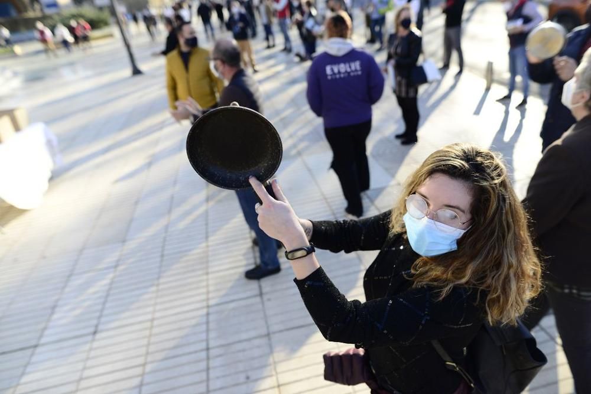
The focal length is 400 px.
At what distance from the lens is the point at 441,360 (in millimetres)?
1580

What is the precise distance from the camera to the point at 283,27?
1380 centimetres

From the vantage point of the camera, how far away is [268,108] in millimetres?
8805

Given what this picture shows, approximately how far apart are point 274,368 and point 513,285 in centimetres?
195

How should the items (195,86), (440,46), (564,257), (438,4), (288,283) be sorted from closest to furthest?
(564,257) < (288,283) < (195,86) < (440,46) < (438,4)

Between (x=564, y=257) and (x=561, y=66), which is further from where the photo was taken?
(x=561, y=66)

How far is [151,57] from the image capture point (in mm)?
17609

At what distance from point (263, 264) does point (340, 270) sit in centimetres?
72

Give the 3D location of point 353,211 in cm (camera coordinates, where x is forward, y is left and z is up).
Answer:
(449, -64, -16)

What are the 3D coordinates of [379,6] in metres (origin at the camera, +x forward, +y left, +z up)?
(10.65, -2.20, 5.02)

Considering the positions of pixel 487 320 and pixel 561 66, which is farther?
pixel 561 66

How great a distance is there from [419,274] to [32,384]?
3082 millimetres

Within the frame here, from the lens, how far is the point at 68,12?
3094 cm

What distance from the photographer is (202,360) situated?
301cm

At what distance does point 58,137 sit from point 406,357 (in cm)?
915

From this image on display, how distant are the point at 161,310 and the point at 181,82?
8.18ft

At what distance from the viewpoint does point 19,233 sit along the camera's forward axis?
5184mm

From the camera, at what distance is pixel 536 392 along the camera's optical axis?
2.50 meters

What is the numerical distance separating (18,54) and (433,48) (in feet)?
79.7

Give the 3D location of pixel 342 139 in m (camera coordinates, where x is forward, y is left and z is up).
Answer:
(4.19, -0.49, 0.60)

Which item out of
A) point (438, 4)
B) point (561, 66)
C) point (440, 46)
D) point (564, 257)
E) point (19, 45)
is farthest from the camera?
point (19, 45)

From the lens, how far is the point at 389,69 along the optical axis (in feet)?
19.7

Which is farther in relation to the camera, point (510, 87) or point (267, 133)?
point (510, 87)
